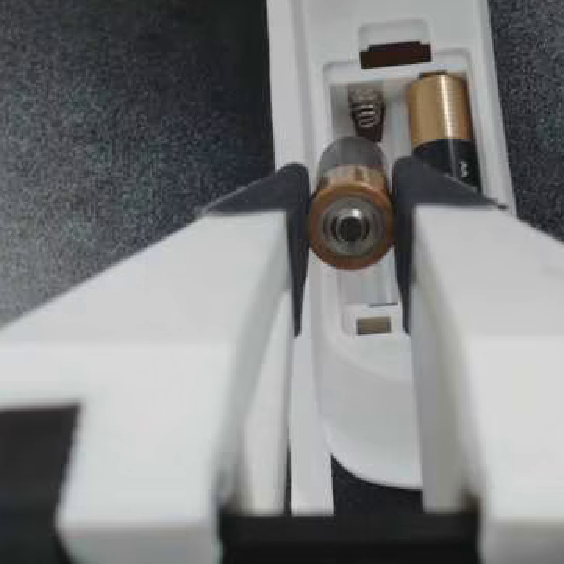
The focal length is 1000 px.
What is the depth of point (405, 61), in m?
0.22
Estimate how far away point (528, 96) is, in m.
0.24
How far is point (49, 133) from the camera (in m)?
0.24
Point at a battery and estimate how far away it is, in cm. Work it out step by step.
Pixel: (441, 130)
Edges: (412, 138), (472, 129)
Span in the image = sqrt((472 - 412)**2 + (138 - 129)**2) = 61 px
Real span ~ 1.3 cm
Distance = focal length * real span / span in the image = 1000 * 1.3 / 61 = 21.3 cm
